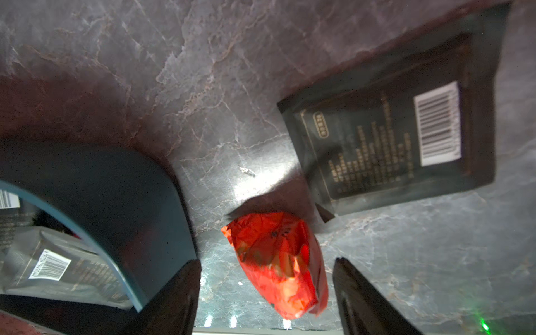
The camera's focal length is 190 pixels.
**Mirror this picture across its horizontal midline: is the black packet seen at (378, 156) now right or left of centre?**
Right.

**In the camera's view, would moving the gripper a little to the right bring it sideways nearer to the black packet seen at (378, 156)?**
Yes.

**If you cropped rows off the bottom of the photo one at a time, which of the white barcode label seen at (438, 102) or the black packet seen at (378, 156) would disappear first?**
The black packet.

